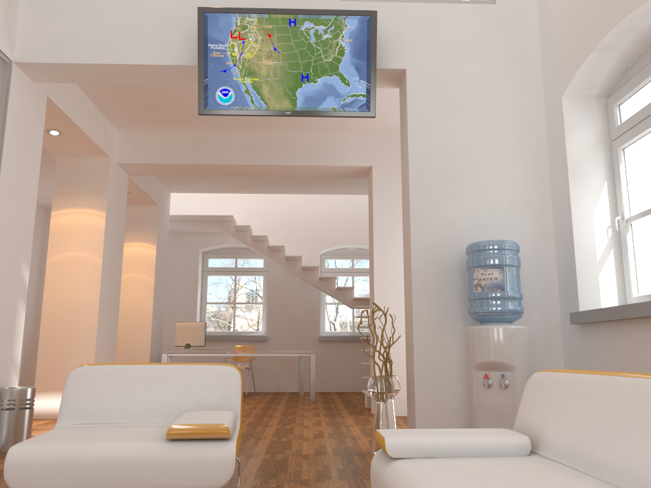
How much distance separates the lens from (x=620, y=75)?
4.06m

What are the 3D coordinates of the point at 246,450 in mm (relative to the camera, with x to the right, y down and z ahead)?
(-583, 1537, 4189)

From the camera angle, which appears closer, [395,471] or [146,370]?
[395,471]

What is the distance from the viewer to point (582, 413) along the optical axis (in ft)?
6.04

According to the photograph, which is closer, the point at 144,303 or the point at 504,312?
the point at 504,312

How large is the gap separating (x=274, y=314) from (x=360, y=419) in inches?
183

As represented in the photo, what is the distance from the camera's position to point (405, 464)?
1.88m

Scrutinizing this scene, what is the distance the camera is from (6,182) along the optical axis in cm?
440

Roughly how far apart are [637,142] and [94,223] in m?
5.54

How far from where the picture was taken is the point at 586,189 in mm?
4124

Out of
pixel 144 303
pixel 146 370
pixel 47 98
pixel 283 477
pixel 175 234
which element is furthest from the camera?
pixel 175 234

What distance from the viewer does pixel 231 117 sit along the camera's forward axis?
6.53 m

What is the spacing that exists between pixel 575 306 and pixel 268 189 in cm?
622

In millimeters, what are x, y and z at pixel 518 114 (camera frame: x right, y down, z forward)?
(1556, -1043, 4547)

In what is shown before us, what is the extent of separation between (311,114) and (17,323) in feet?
9.62

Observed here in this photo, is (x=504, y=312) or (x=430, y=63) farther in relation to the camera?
(x=430, y=63)

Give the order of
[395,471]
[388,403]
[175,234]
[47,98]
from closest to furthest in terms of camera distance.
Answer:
1. [395,471]
2. [388,403]
3. [47,98]
4. [175,234]

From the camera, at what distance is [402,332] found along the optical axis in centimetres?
662

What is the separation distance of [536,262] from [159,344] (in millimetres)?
6486

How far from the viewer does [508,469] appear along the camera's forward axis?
1.77 meters

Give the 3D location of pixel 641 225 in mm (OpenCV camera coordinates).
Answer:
(2293, -131, 4087)

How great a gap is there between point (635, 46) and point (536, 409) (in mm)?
2803

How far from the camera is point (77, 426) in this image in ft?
9.16
